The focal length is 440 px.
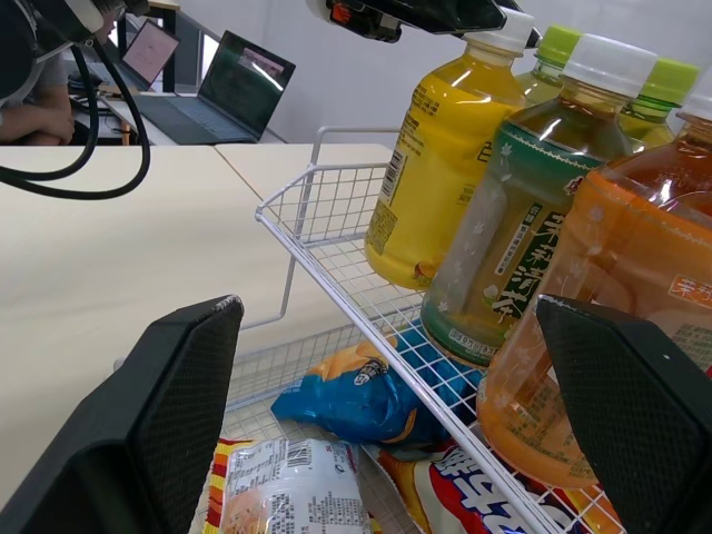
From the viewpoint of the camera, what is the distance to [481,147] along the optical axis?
214 mm

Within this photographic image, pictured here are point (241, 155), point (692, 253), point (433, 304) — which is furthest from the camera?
point (241, 155)

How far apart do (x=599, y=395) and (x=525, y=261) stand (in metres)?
0.110

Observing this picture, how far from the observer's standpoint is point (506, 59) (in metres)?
0.208

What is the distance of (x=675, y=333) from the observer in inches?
4.92

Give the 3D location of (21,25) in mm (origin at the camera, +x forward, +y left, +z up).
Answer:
(202, 158, 115)

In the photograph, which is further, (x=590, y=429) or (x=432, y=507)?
(x=432, y=507)

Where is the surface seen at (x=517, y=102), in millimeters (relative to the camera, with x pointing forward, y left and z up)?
(215, -80, 83)

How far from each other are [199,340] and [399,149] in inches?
7.40

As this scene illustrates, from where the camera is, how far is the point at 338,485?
0.252 m

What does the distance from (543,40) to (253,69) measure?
3.603 feet

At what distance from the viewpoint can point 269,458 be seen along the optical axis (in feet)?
0.881

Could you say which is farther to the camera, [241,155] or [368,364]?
[241,155]

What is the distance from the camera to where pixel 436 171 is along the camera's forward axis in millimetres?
224

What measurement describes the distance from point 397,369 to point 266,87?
1.139 m

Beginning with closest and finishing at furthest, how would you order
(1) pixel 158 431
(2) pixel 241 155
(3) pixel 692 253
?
1. (1) pixel 158 431
2. (3) pixel 692 253
3. (2) pixel 241 155

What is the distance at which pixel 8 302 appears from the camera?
360 mm

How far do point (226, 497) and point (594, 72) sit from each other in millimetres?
280

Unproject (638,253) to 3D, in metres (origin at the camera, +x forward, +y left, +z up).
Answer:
(0.124, -0.081, 0.005)

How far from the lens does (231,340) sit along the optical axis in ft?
0.317

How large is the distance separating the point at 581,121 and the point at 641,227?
63 mm

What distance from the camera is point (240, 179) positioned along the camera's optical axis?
0.647 metres
